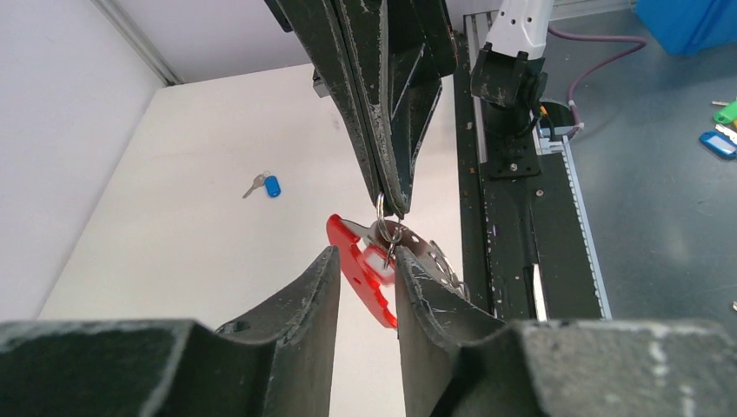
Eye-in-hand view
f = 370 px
What's farther from the viewpoint: the spot at pixel (535, 62) or the spot at pixel (61, 150)? -> spot at pixel (61, 150)
Tell me the depth offset from the white label near (380, 258) to the loose blue tag near (718, 144). Measure in centimeters. Just the number. -> 33.1
What depth would a depth sensor at the camera report for the blue bin near (687, 22) in centimeters? Just the number. -> 54.2
Give the depth of the spot at pixel (54, 89) relative to the camera. Measure in centimeters. Just the number. -> 68.1
Determine the distance from the blue bin near (687, 22) to the white label near (380, 258). Measure in centimeters. Just the number. -> 66.7
